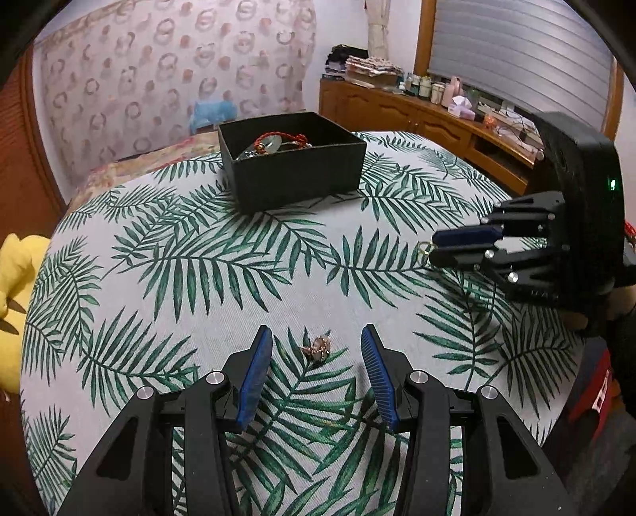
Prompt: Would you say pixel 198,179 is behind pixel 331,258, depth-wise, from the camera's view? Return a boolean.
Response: True

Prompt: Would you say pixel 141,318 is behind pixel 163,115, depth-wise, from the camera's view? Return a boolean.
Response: False

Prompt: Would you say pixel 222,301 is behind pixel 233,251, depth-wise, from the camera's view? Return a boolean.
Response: False

